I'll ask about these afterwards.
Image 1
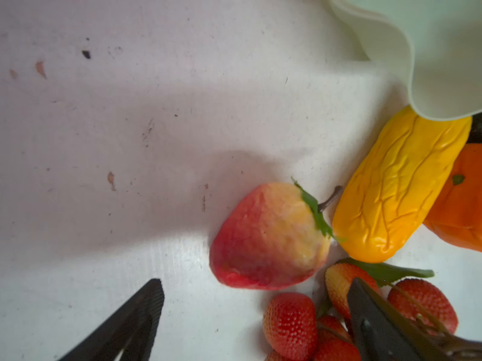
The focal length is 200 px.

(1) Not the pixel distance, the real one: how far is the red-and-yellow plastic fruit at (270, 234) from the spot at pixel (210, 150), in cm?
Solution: approx. 6.5 cm
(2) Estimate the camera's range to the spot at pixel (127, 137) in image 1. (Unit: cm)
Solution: approx. 12.5 cm
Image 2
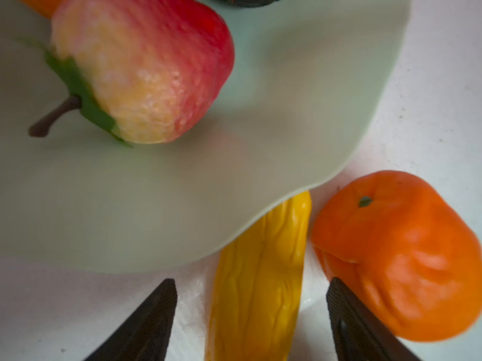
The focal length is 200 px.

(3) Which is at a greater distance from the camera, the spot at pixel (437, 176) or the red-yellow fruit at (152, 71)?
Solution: the spot at pixel (437, 176)
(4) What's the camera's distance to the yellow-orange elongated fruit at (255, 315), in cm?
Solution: approx. 9.5 cm
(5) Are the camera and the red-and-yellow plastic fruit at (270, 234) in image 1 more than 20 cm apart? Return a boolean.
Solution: false
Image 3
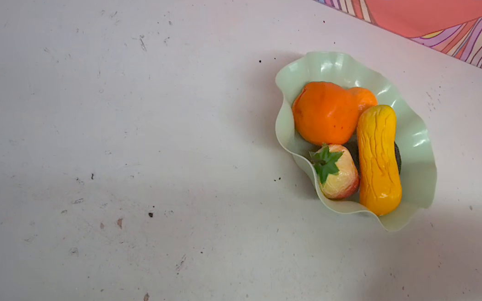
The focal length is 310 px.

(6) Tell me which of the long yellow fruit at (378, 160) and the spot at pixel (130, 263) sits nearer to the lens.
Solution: the spot at pixel (130, 263)
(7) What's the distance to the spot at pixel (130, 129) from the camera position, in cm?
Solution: approx. 32.9 cm
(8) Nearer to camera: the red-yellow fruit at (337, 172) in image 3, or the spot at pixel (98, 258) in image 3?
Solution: the spot at pixel (98, 258) in image 3
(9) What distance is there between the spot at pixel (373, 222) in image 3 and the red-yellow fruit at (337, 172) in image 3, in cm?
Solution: approx. 9.8 cm
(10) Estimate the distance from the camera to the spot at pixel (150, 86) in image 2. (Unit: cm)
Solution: approx. 7.4 cm
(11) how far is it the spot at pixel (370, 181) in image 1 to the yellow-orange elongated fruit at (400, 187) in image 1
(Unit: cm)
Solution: approx. 1.8 cm
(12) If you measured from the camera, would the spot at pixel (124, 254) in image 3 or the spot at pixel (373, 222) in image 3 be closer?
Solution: the spot at pixel (124, 254) in image 3
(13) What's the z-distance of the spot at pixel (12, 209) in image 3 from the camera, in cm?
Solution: approx. 26.8 cm
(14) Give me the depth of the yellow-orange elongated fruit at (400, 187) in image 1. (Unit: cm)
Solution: approx. 12.8 cm
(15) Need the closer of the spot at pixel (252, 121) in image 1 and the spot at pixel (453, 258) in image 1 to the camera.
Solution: the spot at pixel (252, 121) in image 1
